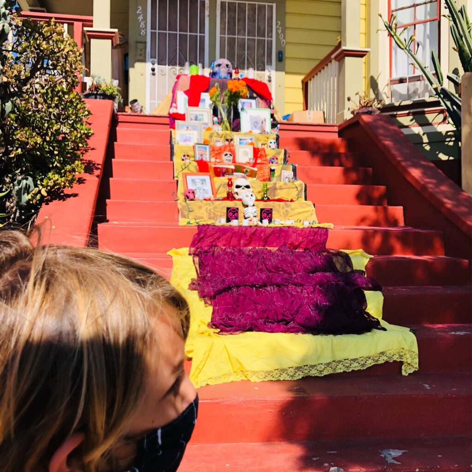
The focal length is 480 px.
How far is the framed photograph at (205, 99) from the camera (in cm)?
697.7
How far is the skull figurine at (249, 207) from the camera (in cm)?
469.9
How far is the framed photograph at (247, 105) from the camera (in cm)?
693.4
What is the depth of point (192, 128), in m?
6.172
